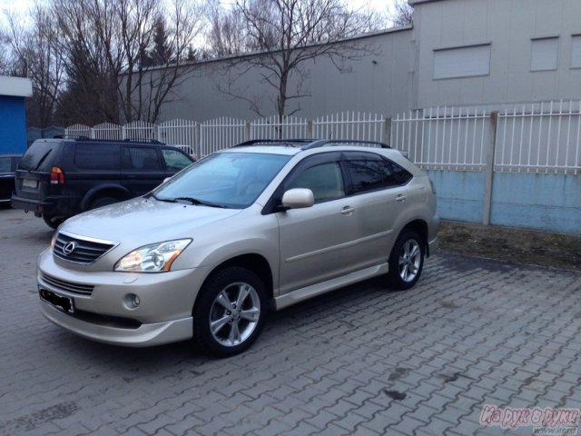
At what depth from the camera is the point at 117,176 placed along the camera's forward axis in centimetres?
959

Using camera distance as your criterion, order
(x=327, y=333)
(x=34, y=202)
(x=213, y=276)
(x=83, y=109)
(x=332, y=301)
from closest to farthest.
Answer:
(x=213, y=276)
(x=327, y=333)
(x=332, y=301)
(x=34, y=202)
(x=83, y=109)

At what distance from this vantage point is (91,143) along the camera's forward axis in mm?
9336

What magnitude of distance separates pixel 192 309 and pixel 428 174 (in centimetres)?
764

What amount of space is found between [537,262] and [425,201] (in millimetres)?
2602

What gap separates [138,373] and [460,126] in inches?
320

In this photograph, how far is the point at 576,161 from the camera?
8.89 metres

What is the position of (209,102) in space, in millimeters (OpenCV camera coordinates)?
(-3743, -5332, 24547)

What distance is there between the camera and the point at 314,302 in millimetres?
5883

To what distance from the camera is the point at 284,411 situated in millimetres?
3566

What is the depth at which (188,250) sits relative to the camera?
3.98 metres

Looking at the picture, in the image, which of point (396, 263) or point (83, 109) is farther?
point (83, 109)

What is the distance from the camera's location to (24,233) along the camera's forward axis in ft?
33.0

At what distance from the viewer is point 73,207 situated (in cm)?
895

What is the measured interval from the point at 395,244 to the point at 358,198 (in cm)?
92

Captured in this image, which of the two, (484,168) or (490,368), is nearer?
(490,368)

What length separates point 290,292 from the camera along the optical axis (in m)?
4.86

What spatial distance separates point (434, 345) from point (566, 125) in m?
6.38

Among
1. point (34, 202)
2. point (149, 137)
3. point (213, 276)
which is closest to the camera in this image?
point (213, 276)

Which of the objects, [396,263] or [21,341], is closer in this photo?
[21,341]

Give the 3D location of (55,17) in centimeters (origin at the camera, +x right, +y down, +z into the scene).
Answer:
(-972, -829, 2208)

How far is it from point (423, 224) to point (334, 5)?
12.3 m

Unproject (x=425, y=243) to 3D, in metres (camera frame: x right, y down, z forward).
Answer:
(1.69, 0.33, 6.70)
